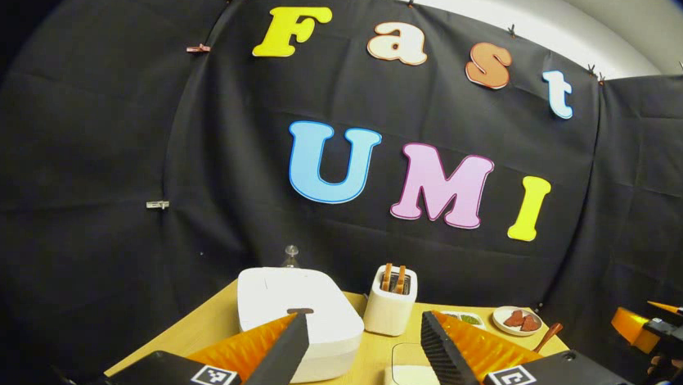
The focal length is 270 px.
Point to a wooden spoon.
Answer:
[547, 336]

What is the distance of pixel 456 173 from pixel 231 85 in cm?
92.5

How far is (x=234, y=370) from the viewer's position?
7.5cm

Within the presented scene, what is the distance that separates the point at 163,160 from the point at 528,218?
1429 millimetres

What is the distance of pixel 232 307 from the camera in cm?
64.6

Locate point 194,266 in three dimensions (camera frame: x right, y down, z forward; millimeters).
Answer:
(-620, 341, 928)

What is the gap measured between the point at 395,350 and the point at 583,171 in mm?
1057

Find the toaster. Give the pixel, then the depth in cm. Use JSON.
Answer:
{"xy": [390, 301], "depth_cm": 60.4}

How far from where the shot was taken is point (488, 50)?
79.5 centimetres

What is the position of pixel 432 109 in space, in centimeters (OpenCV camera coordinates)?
(31.8, -34.0, 85.2)

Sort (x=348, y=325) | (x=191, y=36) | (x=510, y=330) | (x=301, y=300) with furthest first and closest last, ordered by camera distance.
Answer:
(x=191, y=36) → (x=510, y=330) → (x=301, y=300) → (x=348, y=325)

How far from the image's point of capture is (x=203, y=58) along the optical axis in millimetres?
850

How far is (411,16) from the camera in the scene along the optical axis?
2.687 feet

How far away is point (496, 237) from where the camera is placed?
839 millimetres

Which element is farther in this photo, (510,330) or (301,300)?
(510,330)

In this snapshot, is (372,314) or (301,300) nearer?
(301,300)

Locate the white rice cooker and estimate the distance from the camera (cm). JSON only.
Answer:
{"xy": [327, 332], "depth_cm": 38.0}

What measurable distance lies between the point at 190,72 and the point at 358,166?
0.837 m

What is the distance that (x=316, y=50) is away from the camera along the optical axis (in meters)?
0.865

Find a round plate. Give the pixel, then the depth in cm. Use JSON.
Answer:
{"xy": [516, 320], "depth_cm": 63.1}

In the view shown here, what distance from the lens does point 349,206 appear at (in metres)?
0.914
